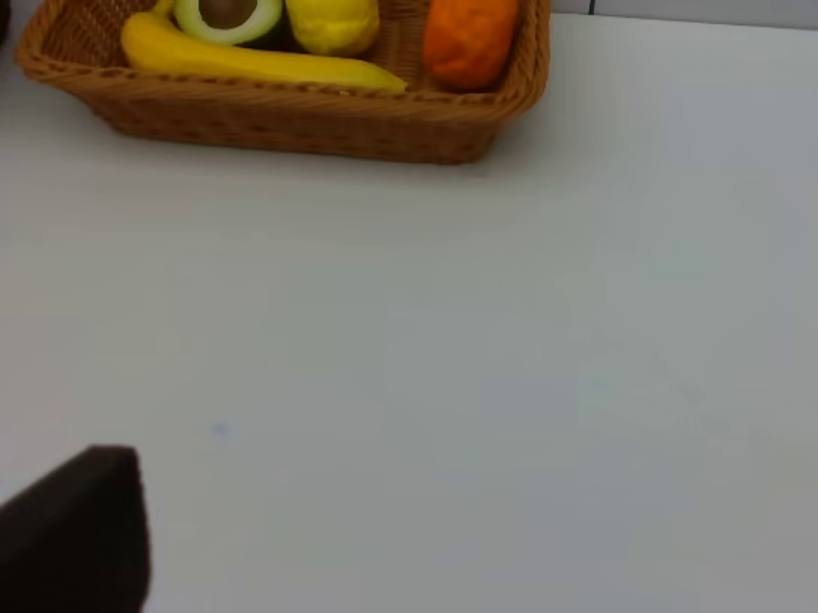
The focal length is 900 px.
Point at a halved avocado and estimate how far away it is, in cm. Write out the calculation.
Pixel: (229, 5)
Opposite edges: (175, 6), (283, 6)
Apparent size = 283 - 175 = 108 px
Actual size ≈ 6.9 cm
Depth = focal length · actual size / apparent size = 900 · 6.9 / 108 = 57.5 cm
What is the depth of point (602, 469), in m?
0.420
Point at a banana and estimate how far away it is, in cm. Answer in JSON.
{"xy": [155, 45], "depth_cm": 54.2}
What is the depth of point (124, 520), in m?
0.112
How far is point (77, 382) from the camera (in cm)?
44.0
